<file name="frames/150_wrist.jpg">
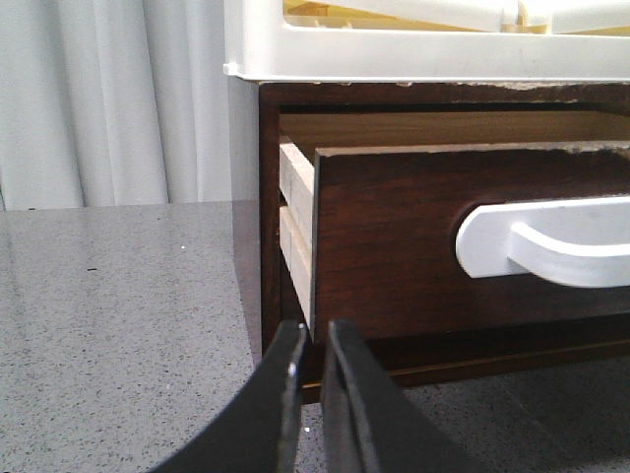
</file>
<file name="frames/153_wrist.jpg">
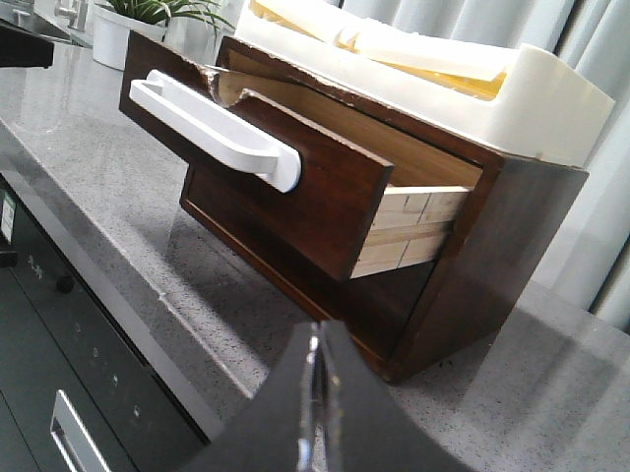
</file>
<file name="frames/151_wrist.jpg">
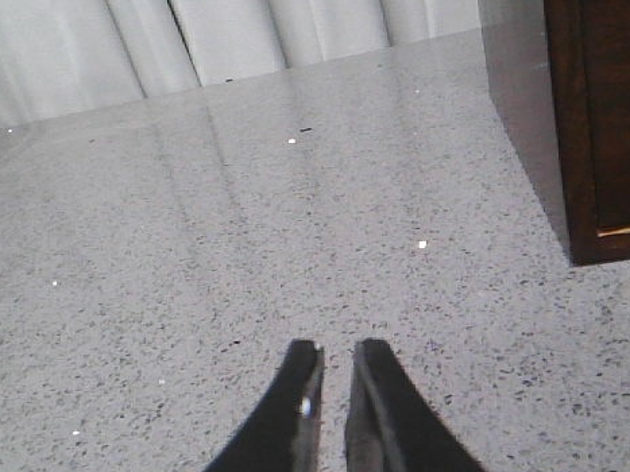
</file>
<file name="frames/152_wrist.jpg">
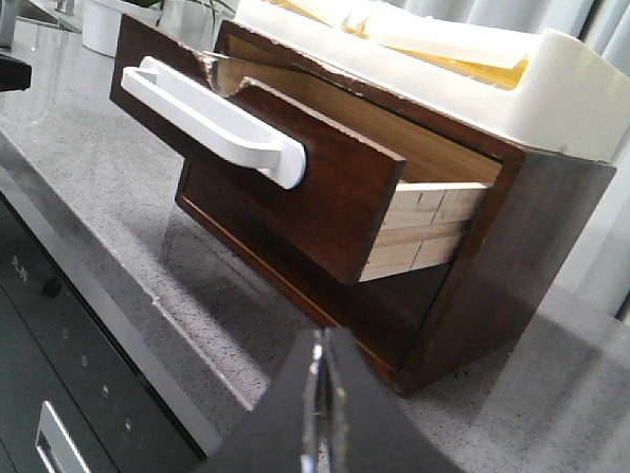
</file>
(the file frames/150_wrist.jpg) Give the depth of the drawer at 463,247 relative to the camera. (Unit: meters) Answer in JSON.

{"answer_m": 0.183}

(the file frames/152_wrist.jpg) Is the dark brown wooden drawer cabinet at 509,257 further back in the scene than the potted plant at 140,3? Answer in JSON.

{"answer": false}

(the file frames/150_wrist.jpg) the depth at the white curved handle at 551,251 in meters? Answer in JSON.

{"answer_m": 0.168}

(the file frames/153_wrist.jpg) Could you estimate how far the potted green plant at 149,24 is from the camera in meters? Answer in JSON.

{"answer_m": 1.198}

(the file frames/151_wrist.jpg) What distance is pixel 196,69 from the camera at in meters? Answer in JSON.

{"answer_m": 0.791}

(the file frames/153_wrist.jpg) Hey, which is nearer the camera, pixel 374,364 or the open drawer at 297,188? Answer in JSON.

{"answer": "open drawer at 297,188"}

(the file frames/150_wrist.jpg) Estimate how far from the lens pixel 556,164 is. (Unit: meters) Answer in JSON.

{"answer_m": 0.185}

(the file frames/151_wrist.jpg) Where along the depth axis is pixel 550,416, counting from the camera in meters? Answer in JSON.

{"answer_m": 0.215}

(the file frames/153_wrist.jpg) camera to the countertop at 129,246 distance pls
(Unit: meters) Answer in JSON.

{"answer_m": 0.468}

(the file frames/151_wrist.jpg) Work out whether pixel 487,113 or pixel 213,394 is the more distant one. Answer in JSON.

{"answer": "pixel 487,113"}

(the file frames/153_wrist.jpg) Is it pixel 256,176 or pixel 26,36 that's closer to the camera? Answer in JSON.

{"answer": "pixel 256,176"}

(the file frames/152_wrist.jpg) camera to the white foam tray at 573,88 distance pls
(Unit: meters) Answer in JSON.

{"answer_m": 0.362}

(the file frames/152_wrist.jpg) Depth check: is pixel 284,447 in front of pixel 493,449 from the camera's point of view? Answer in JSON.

{"answer": true}

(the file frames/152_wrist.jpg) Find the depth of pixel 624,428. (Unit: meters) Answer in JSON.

{"answer_m": 0.488}

